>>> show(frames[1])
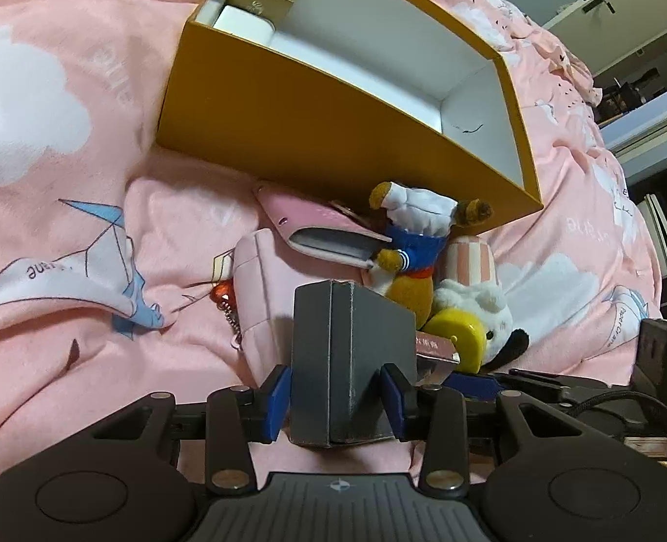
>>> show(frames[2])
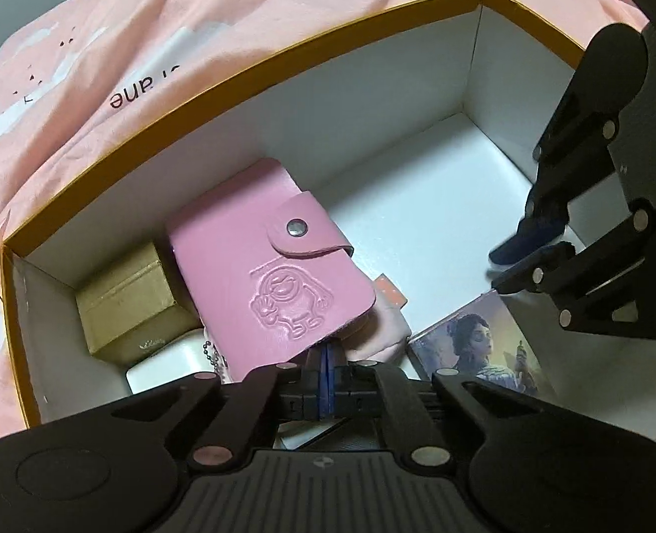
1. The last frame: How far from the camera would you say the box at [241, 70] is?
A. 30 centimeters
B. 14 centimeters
B. 14 centimeters
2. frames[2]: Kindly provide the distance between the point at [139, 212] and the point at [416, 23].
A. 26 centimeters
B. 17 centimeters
B. 17 centimeters
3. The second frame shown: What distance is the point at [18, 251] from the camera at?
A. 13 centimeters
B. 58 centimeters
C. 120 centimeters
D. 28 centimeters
A. 13 centimeters
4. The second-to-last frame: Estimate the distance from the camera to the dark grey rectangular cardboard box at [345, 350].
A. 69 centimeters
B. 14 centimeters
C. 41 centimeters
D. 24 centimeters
B. 14 centimeters
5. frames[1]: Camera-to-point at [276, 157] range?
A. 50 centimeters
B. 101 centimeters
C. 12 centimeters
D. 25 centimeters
D. 25 centimeters
